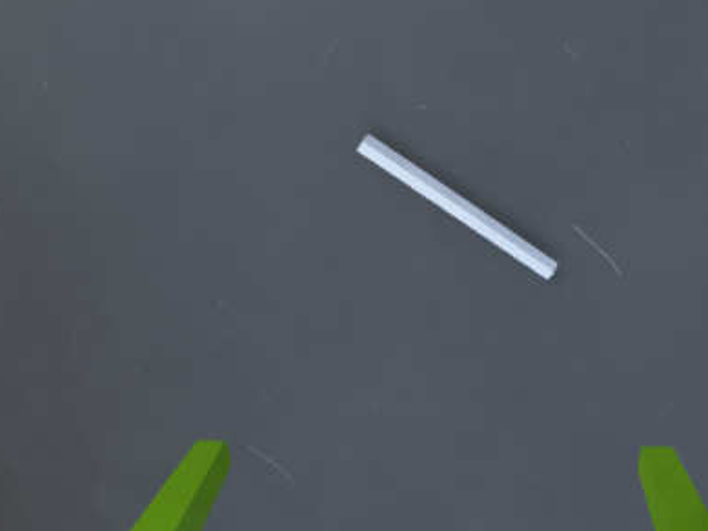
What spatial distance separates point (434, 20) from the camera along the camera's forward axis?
0.643ft

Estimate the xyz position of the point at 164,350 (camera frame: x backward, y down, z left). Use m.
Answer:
(-0.297, 0.037, 0.086)

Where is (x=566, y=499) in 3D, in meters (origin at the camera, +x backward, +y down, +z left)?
(-0.285, 0.107, -0.094)

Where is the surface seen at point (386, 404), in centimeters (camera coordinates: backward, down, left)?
(-28.0, 5.8, -1.3)

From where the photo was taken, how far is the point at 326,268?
0.252 m

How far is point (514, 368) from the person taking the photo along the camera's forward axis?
0.254 m

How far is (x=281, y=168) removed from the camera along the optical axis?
236 mm

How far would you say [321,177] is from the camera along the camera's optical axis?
0.233m

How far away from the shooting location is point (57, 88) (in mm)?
243

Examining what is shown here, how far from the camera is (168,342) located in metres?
0.294

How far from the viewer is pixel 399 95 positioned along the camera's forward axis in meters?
0.211

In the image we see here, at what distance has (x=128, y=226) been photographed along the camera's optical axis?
267mm
